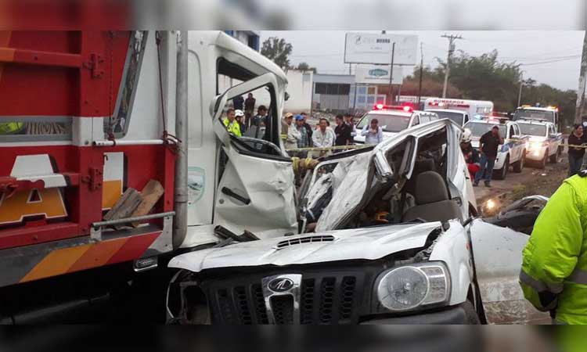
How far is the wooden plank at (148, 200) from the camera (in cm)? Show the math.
Opposite edges: (159, 181), (133, 217)
True size ≈ 25.0 cm
Apparent size = √((159 - 133)² + (217 - 181)²) = 44 px
Focal length ≈ 530 px
Distance from the camera = focal length × true size / apparent size = 530 × 25.0 / 44 = 301.1 cm
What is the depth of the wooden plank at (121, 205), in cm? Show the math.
Opposite edges: (134, 188), (108, 220)
True size ≈ 22.4 cm
Apparent size = √((134 - 108)² + (220 - 188)²) = 41 px
Distance from the camera = focal length × true size / apparent size = 530 × 22.4 / 41 = 289.6 cm
